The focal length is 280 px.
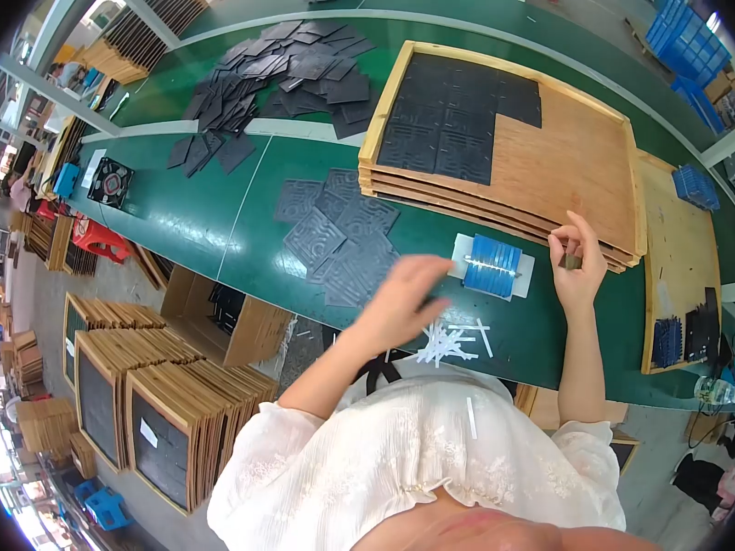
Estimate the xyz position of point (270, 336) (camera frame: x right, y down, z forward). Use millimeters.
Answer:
(-382, 243, 1053)

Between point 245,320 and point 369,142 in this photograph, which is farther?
point 245,320

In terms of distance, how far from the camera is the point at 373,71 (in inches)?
18.05

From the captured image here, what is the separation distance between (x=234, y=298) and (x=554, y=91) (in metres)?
1.404

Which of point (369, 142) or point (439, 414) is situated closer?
point (439, 414)

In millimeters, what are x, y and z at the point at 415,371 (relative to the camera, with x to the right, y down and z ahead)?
(83, 167, 463)

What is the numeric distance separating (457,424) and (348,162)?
418 millimetres

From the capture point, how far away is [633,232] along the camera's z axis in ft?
1.005

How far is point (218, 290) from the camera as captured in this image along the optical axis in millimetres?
1173

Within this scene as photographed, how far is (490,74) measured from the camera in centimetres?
37.2

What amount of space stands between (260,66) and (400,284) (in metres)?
0.623

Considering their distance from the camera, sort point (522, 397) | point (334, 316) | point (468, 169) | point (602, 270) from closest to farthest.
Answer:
point (602, 270)
point (468, 169)
point (334, 316)
point (522, 397)

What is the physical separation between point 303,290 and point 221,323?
0.943 m

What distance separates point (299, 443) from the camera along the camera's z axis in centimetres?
28.2

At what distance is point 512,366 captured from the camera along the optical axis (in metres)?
0.380

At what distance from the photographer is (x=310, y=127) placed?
0.470m

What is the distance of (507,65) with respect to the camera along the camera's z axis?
1.165ft

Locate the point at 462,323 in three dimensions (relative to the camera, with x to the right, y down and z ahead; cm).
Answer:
(14.1, 7.2, 40.1)

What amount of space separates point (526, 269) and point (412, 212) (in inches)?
7.89

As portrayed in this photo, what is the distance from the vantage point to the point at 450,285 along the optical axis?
16.06 inches

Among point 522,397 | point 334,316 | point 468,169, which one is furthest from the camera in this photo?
point 522,397

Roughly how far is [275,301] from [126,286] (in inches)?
65.18
